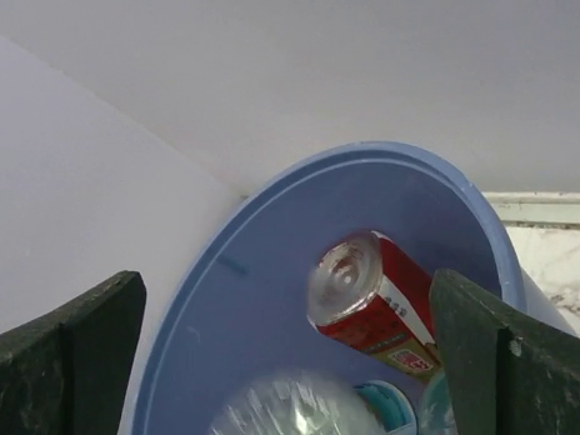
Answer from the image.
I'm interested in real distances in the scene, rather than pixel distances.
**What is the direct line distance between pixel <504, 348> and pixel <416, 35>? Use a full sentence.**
Pixel <416, 35> lies at a distance from pixel <504, 348> of about 35.1 cm.

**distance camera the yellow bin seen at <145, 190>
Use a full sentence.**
This photo doesn't show any yellow bin.

